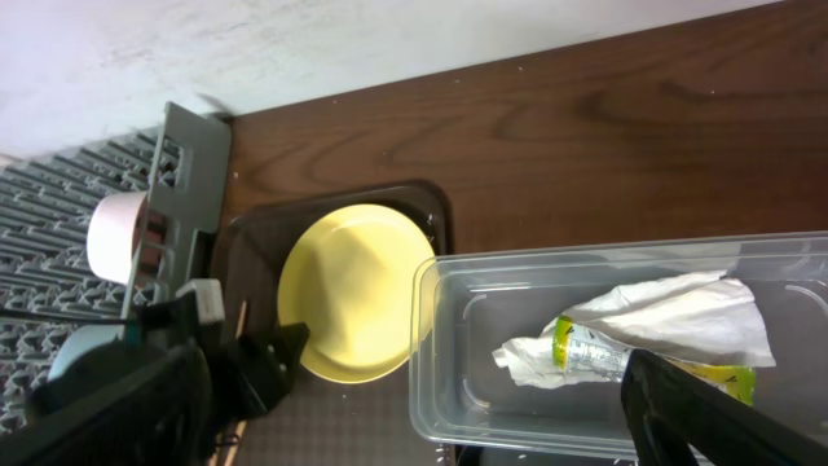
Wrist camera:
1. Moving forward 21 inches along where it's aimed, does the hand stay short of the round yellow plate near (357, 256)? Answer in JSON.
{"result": false}
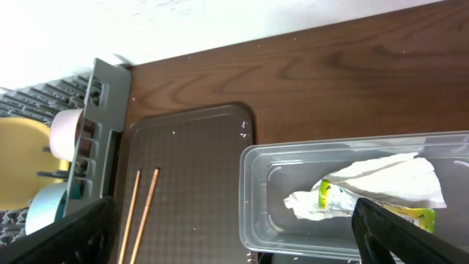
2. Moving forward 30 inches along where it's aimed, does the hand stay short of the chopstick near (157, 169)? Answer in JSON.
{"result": false}
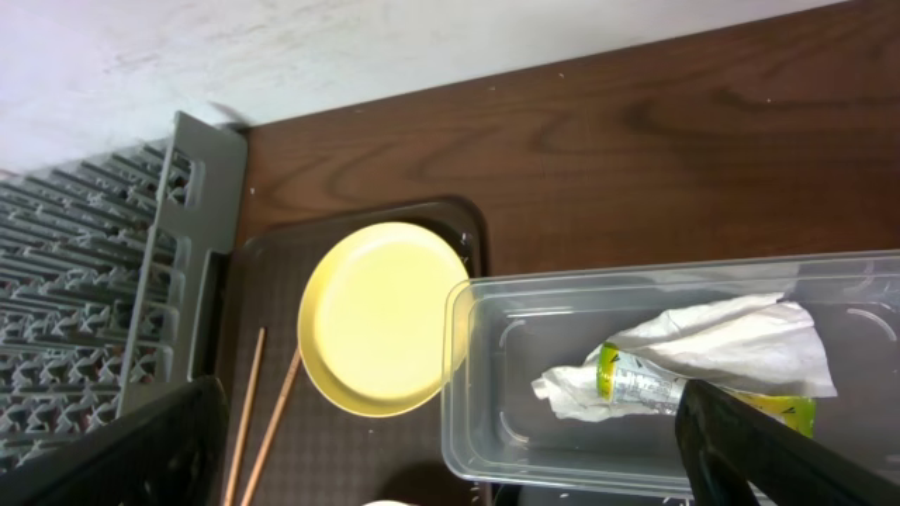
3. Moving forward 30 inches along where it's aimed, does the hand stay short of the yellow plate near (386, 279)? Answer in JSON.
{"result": false}
